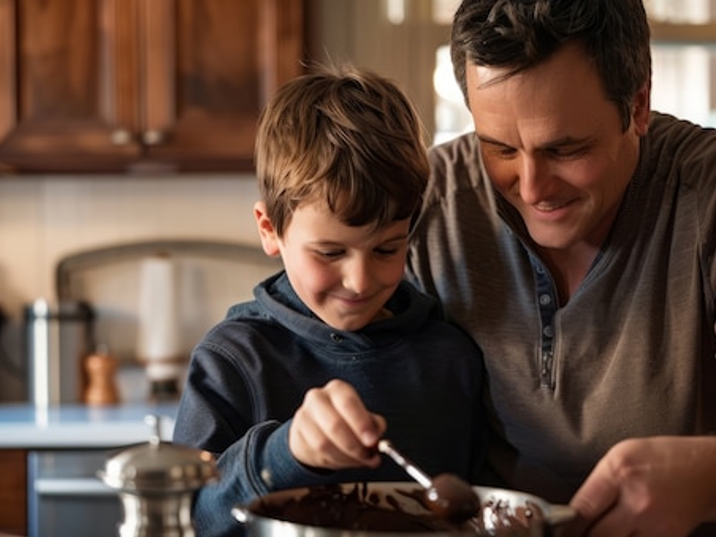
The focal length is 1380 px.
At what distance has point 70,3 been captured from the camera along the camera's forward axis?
10.8 ft

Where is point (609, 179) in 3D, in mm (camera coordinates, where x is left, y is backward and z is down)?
(-292, -1596, -103)

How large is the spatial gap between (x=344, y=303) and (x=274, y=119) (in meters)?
0.23

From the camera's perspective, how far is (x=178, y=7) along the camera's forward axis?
3278 millimetres

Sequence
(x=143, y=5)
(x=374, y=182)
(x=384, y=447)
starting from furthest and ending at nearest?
(x=143, y=5)
(x=374, y=182)
(x=384, y=447)

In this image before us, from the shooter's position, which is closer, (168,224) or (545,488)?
(545,488)

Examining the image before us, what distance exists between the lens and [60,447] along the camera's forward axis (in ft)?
9.84

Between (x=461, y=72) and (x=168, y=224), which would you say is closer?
(x=461, y=72)

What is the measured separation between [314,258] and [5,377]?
2.32 metres

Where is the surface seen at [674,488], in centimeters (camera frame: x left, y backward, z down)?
(-27, -118, 19)

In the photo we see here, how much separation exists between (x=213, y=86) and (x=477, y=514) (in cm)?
231

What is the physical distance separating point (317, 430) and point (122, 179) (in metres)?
2.64

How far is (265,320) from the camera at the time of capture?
161 centimetres

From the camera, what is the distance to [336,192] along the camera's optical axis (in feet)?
4.90

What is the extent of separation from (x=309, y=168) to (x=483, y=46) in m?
0.23

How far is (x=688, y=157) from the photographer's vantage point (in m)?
1.70

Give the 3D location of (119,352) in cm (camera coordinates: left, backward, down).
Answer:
(63, -366, 22)

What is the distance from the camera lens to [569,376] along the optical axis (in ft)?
5.49

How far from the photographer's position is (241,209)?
12.0 ft

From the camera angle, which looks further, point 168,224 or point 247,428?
point 168,224

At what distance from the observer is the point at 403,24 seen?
3.66 meters

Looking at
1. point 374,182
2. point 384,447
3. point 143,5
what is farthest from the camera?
point 143,5

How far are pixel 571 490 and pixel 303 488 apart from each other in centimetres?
60
